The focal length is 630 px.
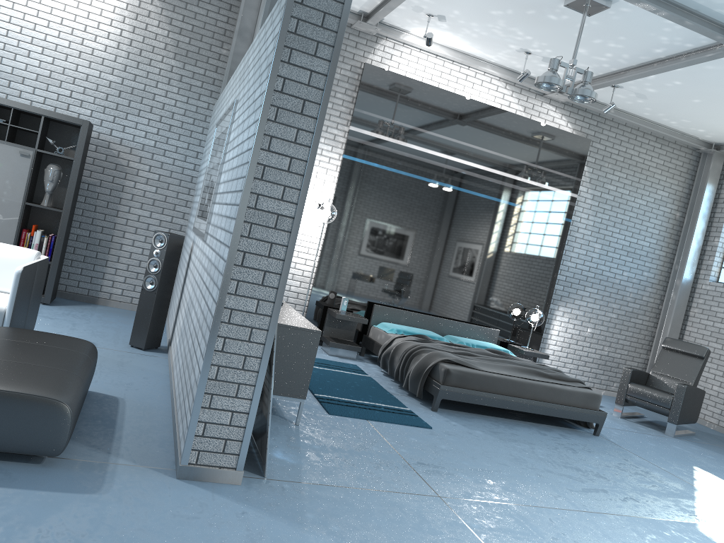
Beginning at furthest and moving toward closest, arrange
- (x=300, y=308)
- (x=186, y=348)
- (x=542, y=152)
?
(x=542, y=152) → (x=300, y=308) → (x=186, y=348)

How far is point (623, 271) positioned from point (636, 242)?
48 centimetres

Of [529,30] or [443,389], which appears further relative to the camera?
[529,30]

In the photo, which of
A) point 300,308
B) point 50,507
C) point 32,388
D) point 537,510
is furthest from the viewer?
point 300,308

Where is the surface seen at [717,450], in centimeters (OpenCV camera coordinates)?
(407, 204, 716)

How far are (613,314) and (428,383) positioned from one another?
4597 millimetres

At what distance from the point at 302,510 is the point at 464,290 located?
5599 mm

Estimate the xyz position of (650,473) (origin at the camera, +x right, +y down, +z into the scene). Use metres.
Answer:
(2.47, 1.73, 5.37)

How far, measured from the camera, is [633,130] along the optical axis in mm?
9063

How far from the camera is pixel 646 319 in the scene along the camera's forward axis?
31.2 ft

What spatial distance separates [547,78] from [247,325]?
12.8ft

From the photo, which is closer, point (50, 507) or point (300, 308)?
point (50, 507)

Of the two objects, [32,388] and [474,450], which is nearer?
[32,388]

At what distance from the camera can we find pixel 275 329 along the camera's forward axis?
10.3 feet

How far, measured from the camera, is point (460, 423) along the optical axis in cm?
555

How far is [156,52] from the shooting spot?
6.99 metres

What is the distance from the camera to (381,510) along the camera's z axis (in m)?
3.26

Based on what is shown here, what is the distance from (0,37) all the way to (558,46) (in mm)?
5964

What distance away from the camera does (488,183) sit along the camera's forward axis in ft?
27.1

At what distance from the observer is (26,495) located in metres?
2.58

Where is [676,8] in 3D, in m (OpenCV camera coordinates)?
(2.74, -2.29, 5.46)

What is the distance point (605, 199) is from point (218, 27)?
5761 mm

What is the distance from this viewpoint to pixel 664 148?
927 cm
